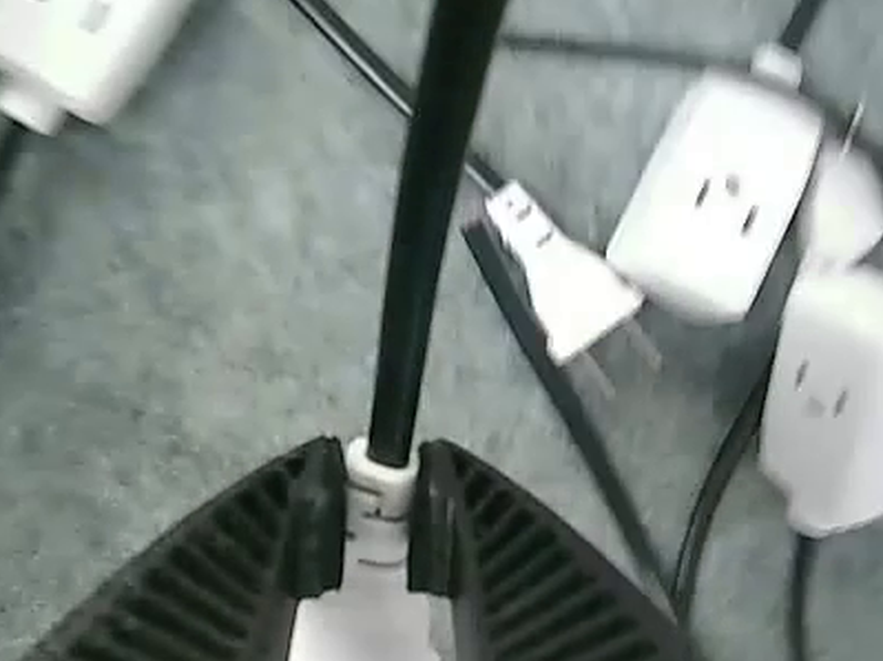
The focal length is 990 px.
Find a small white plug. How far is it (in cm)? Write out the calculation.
Pixel: (578, 299)
Opposite edges: (502, 191), (602, 334)
Size in pixels = √((602 - 502)² + (334 - 191)²) = 174 px
Actual size ≈ 4.0 cm
Depth = focal length · actual size / size in pixels = 990 · 4.0 / 174 = 22.8 cm
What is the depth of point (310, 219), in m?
0.23
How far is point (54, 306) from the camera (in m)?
0.23
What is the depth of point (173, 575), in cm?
9.8
